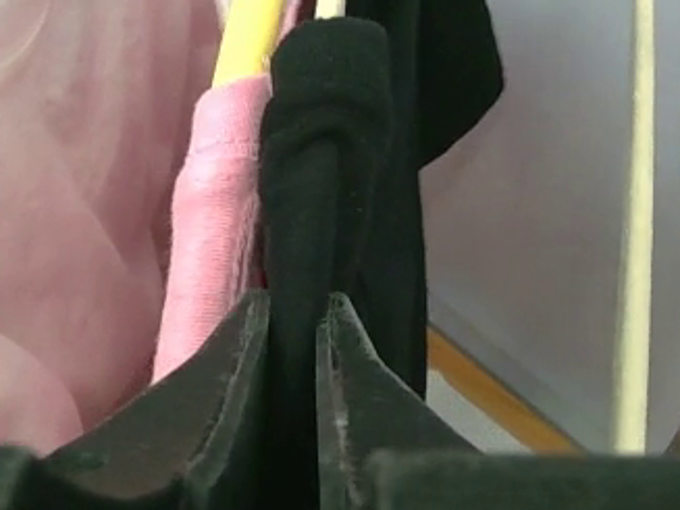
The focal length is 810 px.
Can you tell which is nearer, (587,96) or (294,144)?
(294,144)

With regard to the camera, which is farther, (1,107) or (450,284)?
(450,284)

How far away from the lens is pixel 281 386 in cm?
12.3

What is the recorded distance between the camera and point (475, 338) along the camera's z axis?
0.700 metres

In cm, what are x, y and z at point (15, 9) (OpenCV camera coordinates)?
(-8.9, -6.7, 21.5)

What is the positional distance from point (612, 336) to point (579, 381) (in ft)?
0.233

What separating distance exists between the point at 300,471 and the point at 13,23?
0.158 meters

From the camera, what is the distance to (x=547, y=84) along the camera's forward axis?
0.501 m

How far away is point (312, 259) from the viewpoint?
0.139 meters

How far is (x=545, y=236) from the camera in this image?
0.577 m

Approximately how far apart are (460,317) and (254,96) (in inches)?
22.34

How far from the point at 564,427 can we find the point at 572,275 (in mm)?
138

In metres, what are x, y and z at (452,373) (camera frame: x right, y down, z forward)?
(0.089, 0.093, 0.652)

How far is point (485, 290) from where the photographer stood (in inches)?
26.31

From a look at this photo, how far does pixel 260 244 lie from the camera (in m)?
0.157

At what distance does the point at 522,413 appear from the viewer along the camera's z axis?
2.088ft

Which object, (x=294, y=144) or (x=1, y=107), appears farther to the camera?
(x=1, y=107)
